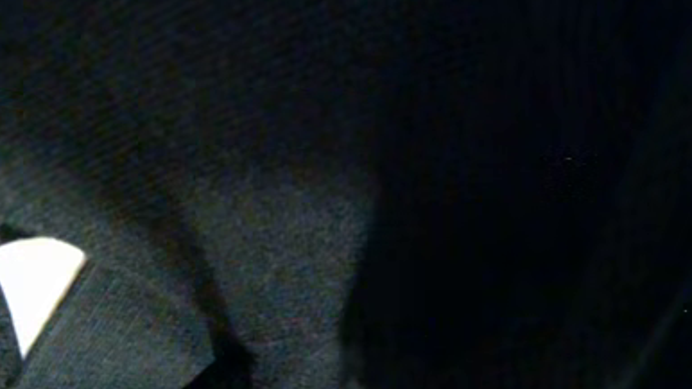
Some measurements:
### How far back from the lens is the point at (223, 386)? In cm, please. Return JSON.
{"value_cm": 8.7}

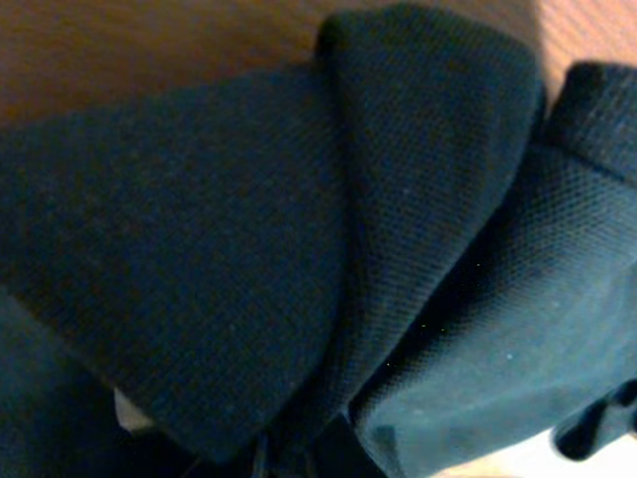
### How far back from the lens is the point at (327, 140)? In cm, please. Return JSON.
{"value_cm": 8.2}

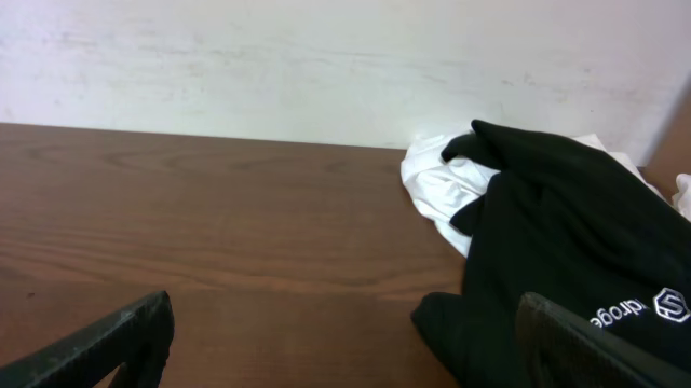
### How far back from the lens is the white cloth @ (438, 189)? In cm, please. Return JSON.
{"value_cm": 45.5}

